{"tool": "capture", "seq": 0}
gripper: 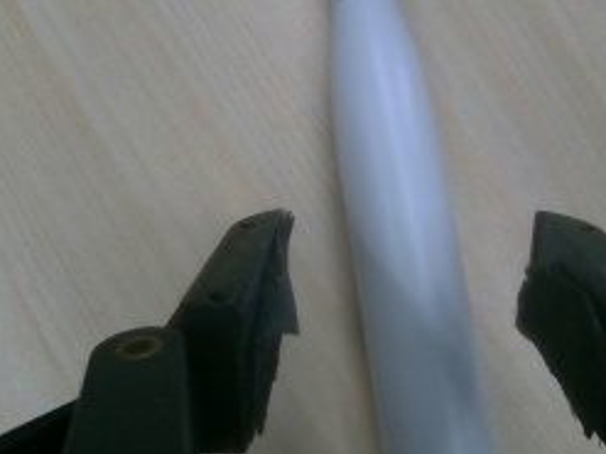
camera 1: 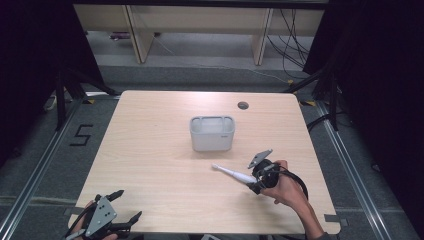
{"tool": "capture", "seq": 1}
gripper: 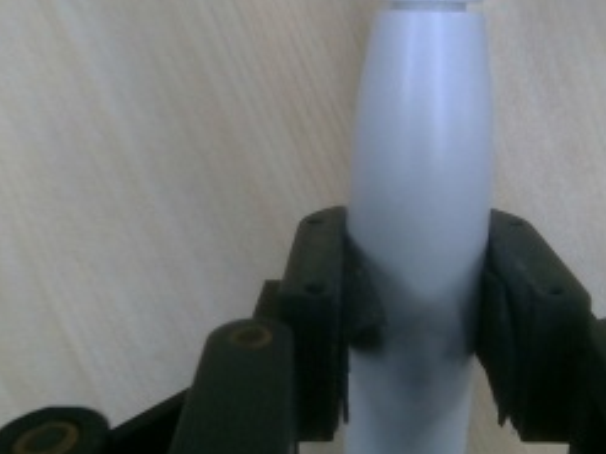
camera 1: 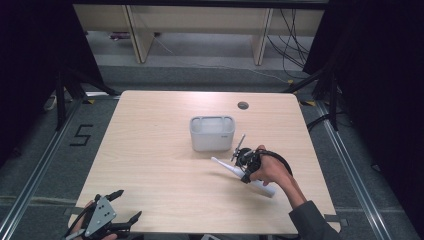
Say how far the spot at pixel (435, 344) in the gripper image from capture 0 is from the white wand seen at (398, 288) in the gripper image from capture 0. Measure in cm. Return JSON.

{"estimate_cm": 1.5}

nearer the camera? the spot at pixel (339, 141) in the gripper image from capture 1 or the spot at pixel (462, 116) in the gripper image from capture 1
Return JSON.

{"estimate": "spot at pixel (462, 116) in the gripper image from capture 1"}

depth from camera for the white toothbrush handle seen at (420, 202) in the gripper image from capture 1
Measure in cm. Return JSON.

{"estimate_cm": 8.1}

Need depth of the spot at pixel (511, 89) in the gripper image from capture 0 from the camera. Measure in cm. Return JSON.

{"estimate_cm": 14.4}

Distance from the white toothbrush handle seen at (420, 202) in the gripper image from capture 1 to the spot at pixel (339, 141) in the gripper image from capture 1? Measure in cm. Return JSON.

{"estimate_cm": 5.2}

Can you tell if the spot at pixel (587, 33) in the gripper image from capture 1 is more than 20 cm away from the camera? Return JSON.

{"estimate": false}

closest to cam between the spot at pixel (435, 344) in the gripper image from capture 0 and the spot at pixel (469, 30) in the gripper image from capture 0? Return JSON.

{"estimate": "spot at pixel (435, 344) in the gripper image from capture 0"}

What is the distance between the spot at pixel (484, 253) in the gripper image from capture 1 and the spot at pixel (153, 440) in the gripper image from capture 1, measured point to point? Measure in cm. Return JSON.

{"estimate_cm": 5.6}

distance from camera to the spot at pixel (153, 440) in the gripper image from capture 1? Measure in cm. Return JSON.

{"estimate_cm": 6.8}

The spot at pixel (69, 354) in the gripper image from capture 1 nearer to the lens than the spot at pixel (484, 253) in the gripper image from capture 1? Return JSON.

{"estimate": false}

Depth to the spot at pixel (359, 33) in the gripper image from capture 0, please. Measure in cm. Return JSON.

{"estimate_cm": 13.3}

